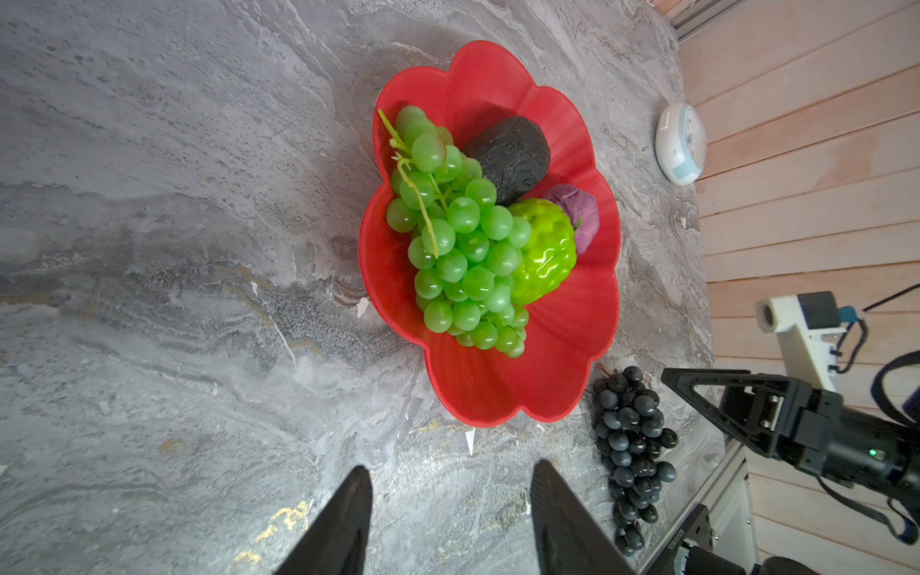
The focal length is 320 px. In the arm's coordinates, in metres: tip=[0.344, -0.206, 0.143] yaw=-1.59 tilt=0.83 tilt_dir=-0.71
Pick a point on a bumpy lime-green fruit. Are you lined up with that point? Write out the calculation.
Bumpy lime-green fruit: at (547, 262)
Where the gripper would land if it went straight down: (335, 406)
Offset right in the image ≈ 0.113 m
Offset up in the image ≈ 0.085 m
Image right, in the arm's axes = (cos(yaw), sin(yaw)) = (cos(-1.59), sin(-1.59)) = (-0.019, -1.000)
Image up, in the arm's axes = (-sin(yaw), cos(yaw)) = (1.000, -0.019)
Move = offset right × image right + offset up × image up = 0.113 × (-0.019, -1.000) + 0.085 × (1.000, -0.019) = (0.083, -0.115) m
Goal = tip + move = (0.344, -0.206) + (0.083, -0.115) = (0.427, -0.321) m
Length of the move = √(0.083² + (-0.115)²) = 0.142 m
Lined up (within 0.02 m)? 0.142 ≥ 0.02, so no
